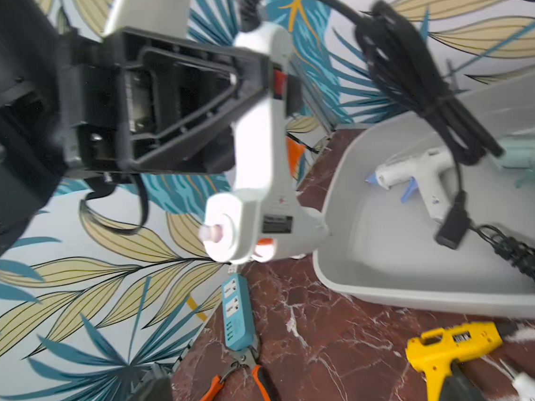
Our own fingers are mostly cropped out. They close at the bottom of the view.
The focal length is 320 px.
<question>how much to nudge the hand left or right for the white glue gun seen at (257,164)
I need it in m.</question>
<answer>0.024 meters left</answer>
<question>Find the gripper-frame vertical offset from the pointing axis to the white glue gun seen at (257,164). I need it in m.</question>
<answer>0.038 meters up</answer>
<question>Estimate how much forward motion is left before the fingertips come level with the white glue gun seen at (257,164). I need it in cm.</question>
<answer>8.6 centimeters</answer>
